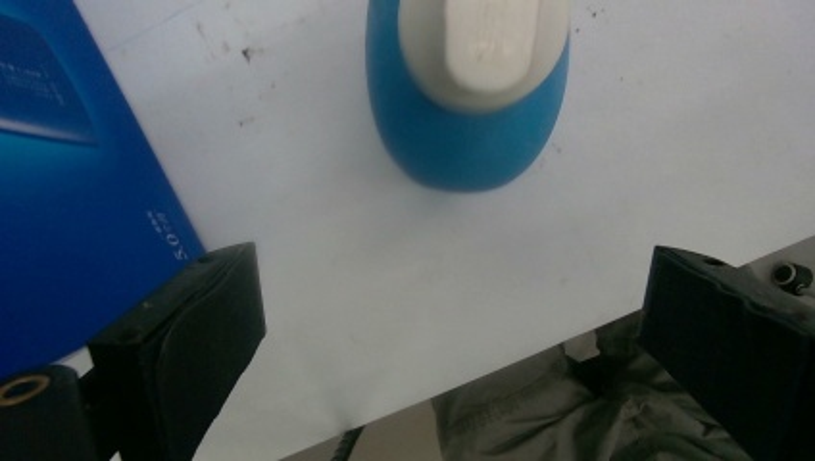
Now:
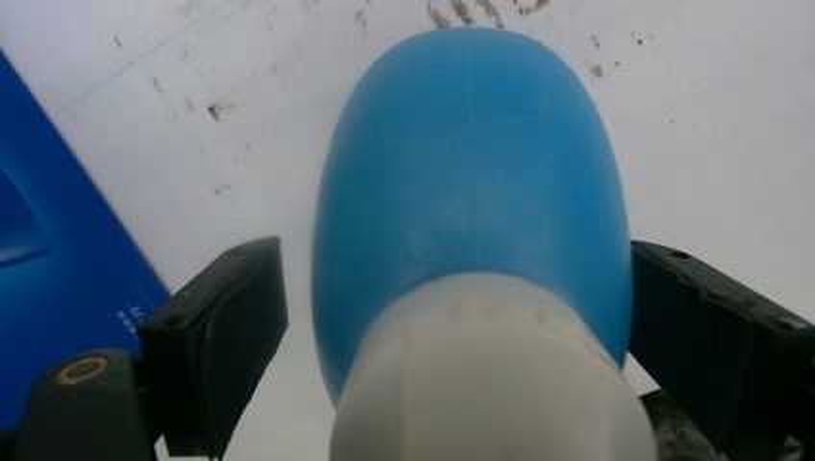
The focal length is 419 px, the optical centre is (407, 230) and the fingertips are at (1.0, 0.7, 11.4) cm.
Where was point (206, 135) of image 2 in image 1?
[238, 74]
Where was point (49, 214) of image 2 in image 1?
[97, 120]
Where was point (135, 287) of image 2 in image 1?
[160, 198]
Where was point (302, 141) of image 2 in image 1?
[320, 82]
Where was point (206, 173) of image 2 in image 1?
[234, 107]
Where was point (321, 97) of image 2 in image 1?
[340, 45]
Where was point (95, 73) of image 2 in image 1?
[148, 17]
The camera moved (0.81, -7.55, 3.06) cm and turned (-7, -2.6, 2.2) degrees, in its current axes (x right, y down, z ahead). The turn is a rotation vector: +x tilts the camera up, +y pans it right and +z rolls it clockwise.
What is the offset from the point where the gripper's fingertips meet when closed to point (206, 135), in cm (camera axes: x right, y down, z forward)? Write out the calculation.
Match in image 1: (238, 74)
Lens distortion: small
With the camera's turn undone = (238, 74) rotated by (7, 2.6, -2.2) degrees = (244, 23)
Parallax in y = 23 - 135 = -112 px
Pixels from centre = 23 - 230 = -207 px
Depth = (focal length · move down - pixels from centre · move ahead) / parallax = (419 · (-7.55) - (-207) · 3.06) / (-112) = (-3163.45 - (-633.42)) / (-112) = -2530.03 / (-112) = 22.6 cm
Right of the camera = (x - centre x) · depth / focal length = (206 - 407) · 22.6 / 419 = -10.8 cm
Down from the camera = (y - centre y) · depth / focal length = (135 - 230) · 22.6 / 419 = -5.1 cm
From the fingertips = (right, down, depth) - fingertips = (-10.8, -5.1, 22.6) - (1.0, 0.7, 11.4) = (-11.8, -5.8, 11.2) cm
If I closed now, would that point be between the fingertips? no
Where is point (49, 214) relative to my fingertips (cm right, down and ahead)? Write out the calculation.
Match in image 1: (97, 120)
Lens distortion: small
With the camera's turn undone = (97, 120) rotated by (7, 2.6, -2.2) degrees = (110, 80)
Parallax in y = 80 - 214 = -134 px
Pixels from centre = 80 - 230 = -150 px
Depth = (focal length · move down - pixels from centre · move ahead) / parallax = (419 · (-7.55) - (-150) · 3.06) / (-134) = (-3163.45 - (-459)) / (-134) = -2704.45 / (-134) = 20.2 cm
Right of the camera ≈ -17.5 cm
Down from the camera ≈ -0.8 cm
From the fingertips = (right, down, depth) - fingertips = (-17.5, -0.8, 20.2) - (1.0, 0.7, 11.4) = (-18.5, -1.5, 8.8) cm
If I closed now, would that point be between the fingertips? no
